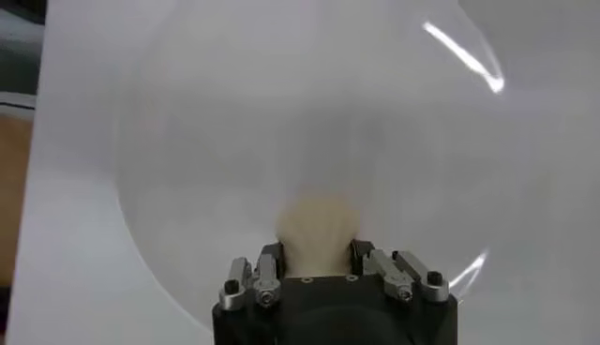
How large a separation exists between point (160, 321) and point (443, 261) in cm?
24.5

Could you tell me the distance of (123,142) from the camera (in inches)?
9.55

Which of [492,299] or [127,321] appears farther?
[492,299]

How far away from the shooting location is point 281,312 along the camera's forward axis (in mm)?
140

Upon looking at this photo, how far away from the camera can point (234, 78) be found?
254mm

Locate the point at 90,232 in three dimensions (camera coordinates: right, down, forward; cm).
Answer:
(-16.5, 4.3, 23.8)

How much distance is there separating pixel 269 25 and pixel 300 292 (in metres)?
0.210

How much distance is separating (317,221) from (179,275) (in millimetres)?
118

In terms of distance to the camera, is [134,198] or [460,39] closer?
[134,198]

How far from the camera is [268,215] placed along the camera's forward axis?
0.257 m

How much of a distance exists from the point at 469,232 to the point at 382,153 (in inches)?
4.18

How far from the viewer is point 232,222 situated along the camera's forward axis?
0.828ft

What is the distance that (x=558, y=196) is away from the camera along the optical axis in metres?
0.288

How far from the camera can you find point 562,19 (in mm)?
295

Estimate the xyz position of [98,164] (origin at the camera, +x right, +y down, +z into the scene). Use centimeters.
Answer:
(-16.0, -1.1, 24.1)

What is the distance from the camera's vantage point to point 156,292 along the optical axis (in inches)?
9.67

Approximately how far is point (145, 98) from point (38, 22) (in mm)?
713

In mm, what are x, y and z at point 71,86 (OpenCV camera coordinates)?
(-182, -72, 241)

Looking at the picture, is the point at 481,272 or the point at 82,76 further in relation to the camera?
the point at 481,272

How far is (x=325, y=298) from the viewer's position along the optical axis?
14.7 centimetres

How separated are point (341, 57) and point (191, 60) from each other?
0.123 meters
